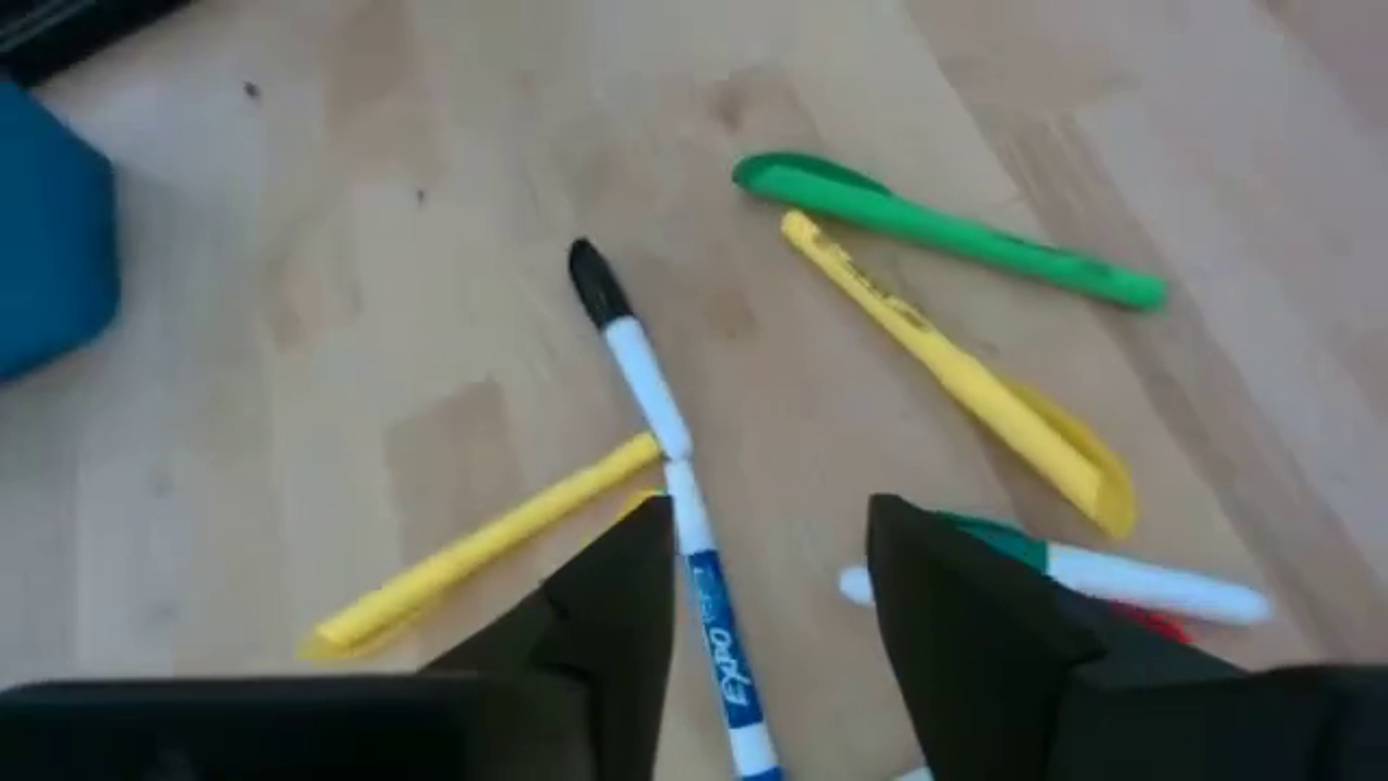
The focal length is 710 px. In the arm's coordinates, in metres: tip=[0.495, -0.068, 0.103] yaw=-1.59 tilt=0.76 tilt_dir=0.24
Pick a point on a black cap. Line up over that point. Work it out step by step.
Black cap: pixel (597, 283)
Spot straight below the gripper: (822, 592)
Error right in the picture: about -0.067 m
Error up in the picture: about 0.102 m
Picture right, in the arm's axes = (cos(yaw), sin(yaw)) = (cos(-1.59), sin(-1.59)) = (-0.019, -1.000)
Picture up, in the arm's axes = (-sin(yaw), cos(yaw)) = (1.000, -0.019)
Move = error right * picture right + error up * picture up = -0.067 * (-0.019, -1.000) + 0.102 * (1.000, -0.019) = (0.103, 0.065) m
Goal = tip + move = (0.495, -0.068) + (0.103, 0.065) = (0.598, -0.003) m
Distance to move = sqrt(0.103^2 + 0.065^2) = 0.122 m
Already lined up (within 0.02 m)? 0.122 >= 0.02, so no
